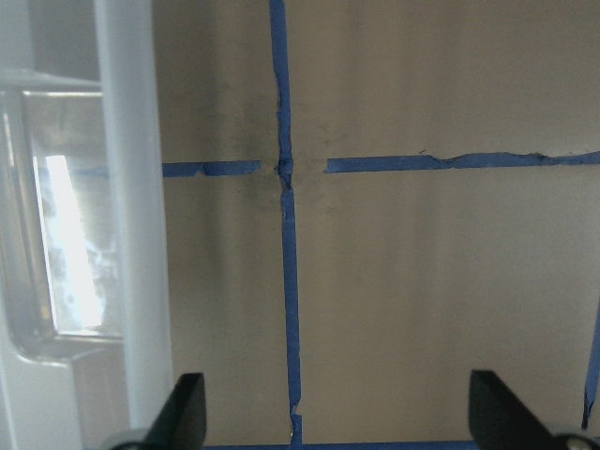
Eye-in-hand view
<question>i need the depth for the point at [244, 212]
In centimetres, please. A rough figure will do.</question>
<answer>32</answer>
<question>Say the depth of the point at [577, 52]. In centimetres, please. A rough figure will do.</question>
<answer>29</answer>
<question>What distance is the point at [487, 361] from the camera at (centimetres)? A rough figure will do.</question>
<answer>35</answer>
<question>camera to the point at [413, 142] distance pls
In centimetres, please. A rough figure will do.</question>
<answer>30</answer>
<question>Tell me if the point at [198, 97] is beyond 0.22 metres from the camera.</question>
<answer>Yes</answer>
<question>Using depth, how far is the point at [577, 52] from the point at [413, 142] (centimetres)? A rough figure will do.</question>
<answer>12</answer>
